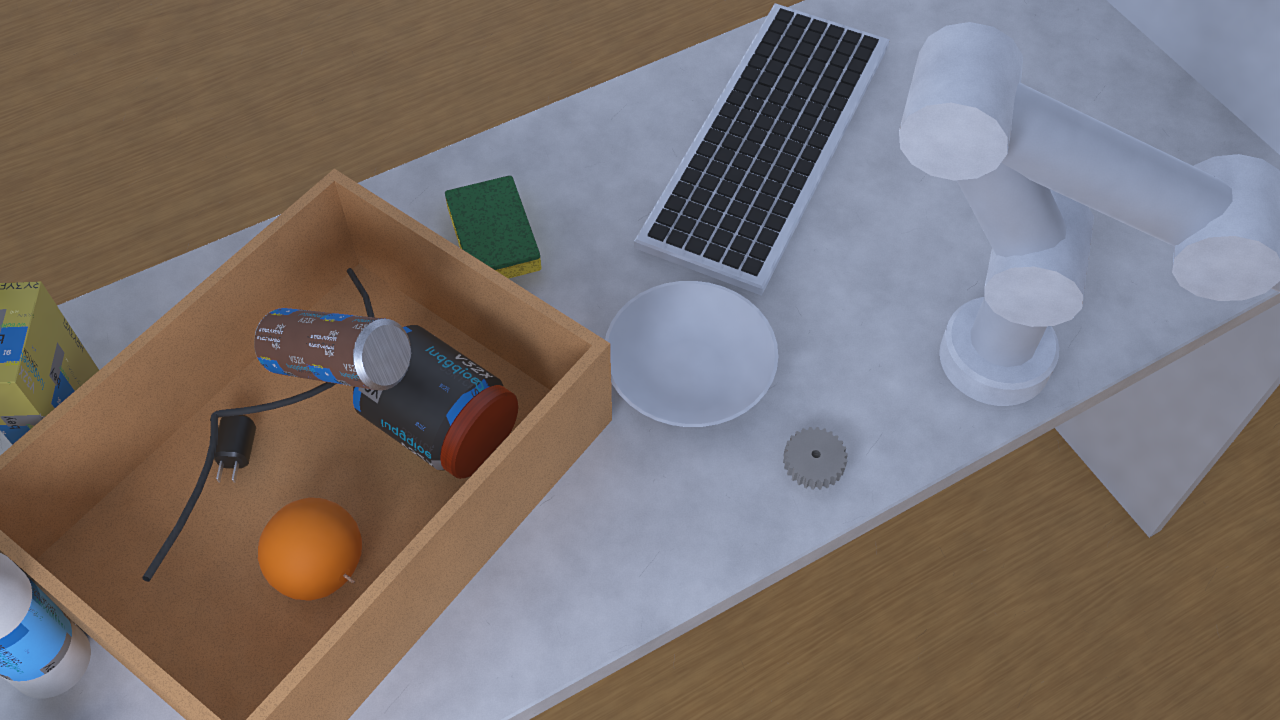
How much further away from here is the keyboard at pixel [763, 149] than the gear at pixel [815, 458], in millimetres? Around 182 millimetres, I think.
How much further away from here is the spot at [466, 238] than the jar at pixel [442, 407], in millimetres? Around 197 millimetres, I think.
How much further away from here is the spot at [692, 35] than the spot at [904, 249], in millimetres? Around 1080 millimetres, I think.
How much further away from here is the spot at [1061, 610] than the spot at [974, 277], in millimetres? Around 510 millimetres, I think.
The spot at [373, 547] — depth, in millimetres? About 1032 millimetres.
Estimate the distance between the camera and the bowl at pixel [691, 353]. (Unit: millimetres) About 1135 millimetres.
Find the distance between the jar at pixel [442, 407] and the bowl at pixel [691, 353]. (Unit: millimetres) Straight line: 255 millimetres.
